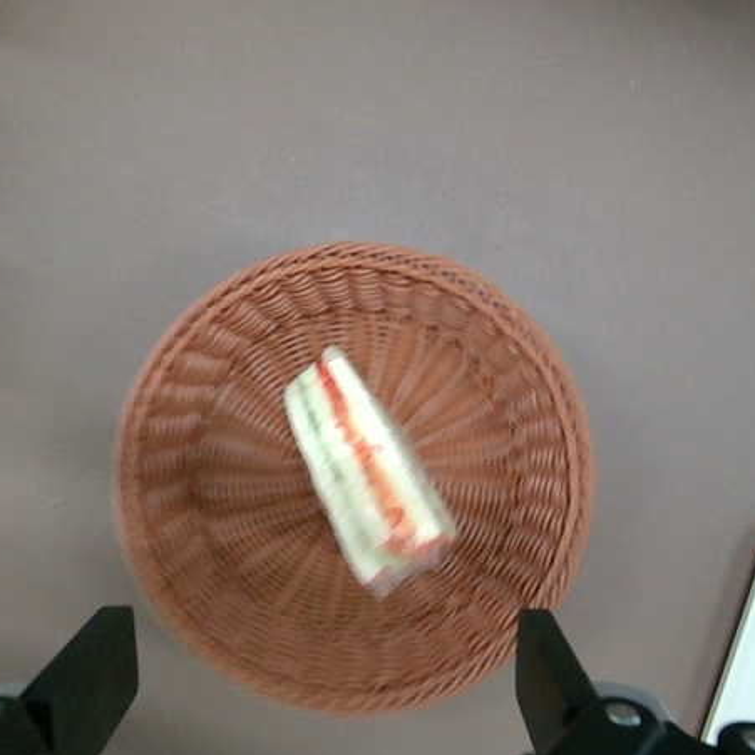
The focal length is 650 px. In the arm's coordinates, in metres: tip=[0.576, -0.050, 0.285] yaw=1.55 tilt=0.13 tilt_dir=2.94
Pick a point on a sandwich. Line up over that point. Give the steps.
Sandwich: pixel (367, 476)
Spot straight below the gripper: (347, 496)
Error right in the picture ≈ 0.011 m
Error up in the picture ≈ 0.010 m
Picture right, in the arm's axes = (cos(yaw), sin(yaw)) = (cos(1.55), sin(1.55)) = (0.021, 1.000)
Picture up, in the arm's axes = (-sin(yaw), cos(yaw)) = (-1.000, 0.021)
Move = error right * picture right + error up * picture up = 0.011 * (0.021, 1.000) + 0.010 * (-1.000, 0.021) = (-0.010, 0.011) m
Goal = tip + move = (0.576, -0.050) + (-0.010, 0.011) = (0.566, -0.039) m
Length of the move = sqrt((-0.010)^2 + 0.011^2) = 0.015 m
Already lined up (within 0.02 m)? 0.015 < 0.02, so yes
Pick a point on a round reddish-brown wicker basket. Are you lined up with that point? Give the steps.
Round reddish-brown wicker basket: pixel (206, 504)
Spot straight below the gripper: (347, 496)
Error right in the picture ≈ -0.098 m
Error up in the picture ≈ -0.022 m
Picture right, in the arm's axes = (cos(yaw), sin(yaw)) = (cos(1.55), sin(1.55)) = (0.021, 1.000)
Picture up, in the arm's axes = (-sin(yaw), cos(yaw)) = (-1.000, 0.021)
Move = error right * picture right + error up * picture up = -0.098 * (0.021, 1.000) + (-0.022) * (-1.000, 0.021) = (0.020, -0.098) m
Goal = tip + move = (0.576, -0.050) + (0.020, -0.098) = (0.596, -0.148) m
Length of the move = sqrt(0.020^2 + (-0.098)^2) = 0.100 m
Lined up (within 0.02 m)? 0.100 >= 0.02, so no
